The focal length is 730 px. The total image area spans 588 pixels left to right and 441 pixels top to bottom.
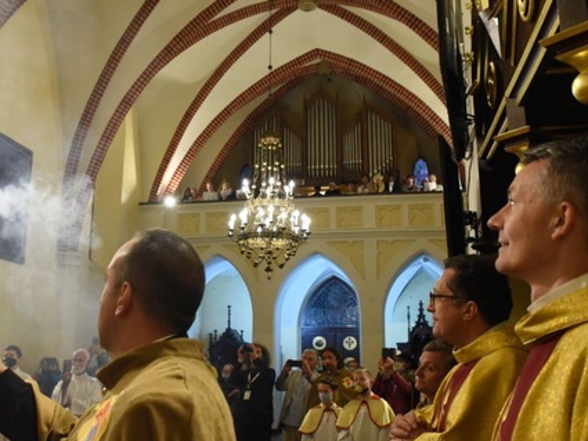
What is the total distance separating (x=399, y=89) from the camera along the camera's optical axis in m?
15.7

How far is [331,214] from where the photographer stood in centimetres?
1431

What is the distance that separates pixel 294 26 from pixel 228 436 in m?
14.0

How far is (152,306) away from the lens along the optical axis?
5.48 feet

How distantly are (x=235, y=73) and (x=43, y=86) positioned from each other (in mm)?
4884

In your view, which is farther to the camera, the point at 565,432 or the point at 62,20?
the point at 62,20

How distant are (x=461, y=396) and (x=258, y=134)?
15.2m

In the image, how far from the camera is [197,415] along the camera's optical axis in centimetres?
140

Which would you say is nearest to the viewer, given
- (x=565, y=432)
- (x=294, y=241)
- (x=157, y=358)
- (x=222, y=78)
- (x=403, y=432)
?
(x=565, y=432)

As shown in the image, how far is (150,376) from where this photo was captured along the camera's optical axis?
1.47 m

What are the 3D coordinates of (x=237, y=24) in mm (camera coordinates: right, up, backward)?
(-1101, 3784, -13968)

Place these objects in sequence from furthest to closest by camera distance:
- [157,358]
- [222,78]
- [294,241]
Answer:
[222,78] → [294,241] → [157,358]

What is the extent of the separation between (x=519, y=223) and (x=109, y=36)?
432 inches

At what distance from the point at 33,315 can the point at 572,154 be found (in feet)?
35.6

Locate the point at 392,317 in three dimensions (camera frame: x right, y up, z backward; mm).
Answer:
(2354, -2343, -17815)

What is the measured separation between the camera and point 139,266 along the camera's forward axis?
5.50 ft

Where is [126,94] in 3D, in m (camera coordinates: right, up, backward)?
(-2.86, 2.15, -12.23)

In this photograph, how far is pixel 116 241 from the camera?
45.0 feet

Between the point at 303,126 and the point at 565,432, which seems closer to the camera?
the point at 565,432

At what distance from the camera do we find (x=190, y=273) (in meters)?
1.70

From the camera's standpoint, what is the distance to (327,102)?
675 inches

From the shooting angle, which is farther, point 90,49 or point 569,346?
point 90,49

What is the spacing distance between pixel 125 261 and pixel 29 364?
10.0 m
